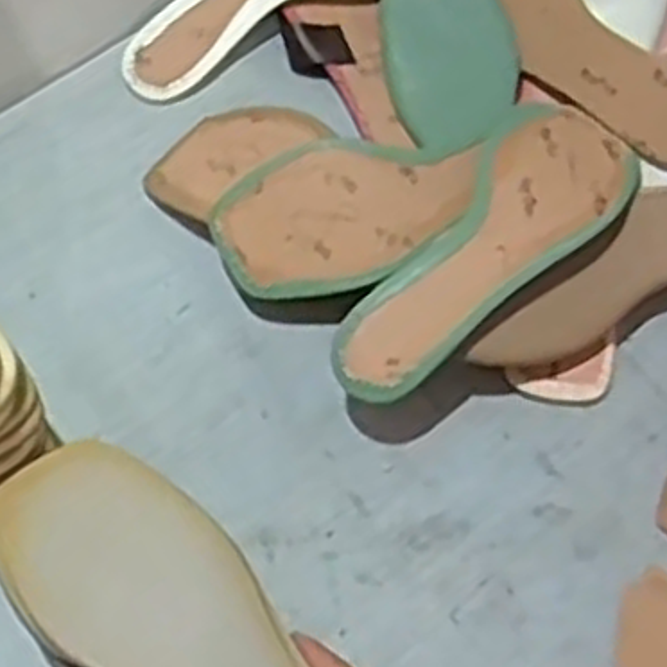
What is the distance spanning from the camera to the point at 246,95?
76.5 cm

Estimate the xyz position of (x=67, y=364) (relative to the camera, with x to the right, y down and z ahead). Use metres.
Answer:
(-0.151, 0.017, 0.701)

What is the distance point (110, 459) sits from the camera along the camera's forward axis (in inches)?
22.62

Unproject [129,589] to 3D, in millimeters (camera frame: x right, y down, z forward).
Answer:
(-89, 111, 552)

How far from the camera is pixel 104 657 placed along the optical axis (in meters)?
0.549

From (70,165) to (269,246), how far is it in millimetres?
163

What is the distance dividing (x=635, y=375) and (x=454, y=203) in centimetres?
14.1

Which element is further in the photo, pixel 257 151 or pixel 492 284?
pixel 257 151

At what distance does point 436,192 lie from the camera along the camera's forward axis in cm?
66.9

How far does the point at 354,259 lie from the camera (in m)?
0.670

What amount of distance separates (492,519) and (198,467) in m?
0.159

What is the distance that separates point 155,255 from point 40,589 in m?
0.230

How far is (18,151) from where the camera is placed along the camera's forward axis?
30.30 inches

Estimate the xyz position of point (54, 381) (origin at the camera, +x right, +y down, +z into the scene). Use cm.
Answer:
(-15.6, 2.5, 69.6)

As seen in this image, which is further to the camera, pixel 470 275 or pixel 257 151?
pixel 257 151

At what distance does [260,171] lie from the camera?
26.97 inches

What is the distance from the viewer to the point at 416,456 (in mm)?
670

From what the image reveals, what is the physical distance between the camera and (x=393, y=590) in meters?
0.636

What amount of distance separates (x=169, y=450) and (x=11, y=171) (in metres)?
0.221

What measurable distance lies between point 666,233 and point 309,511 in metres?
0.247
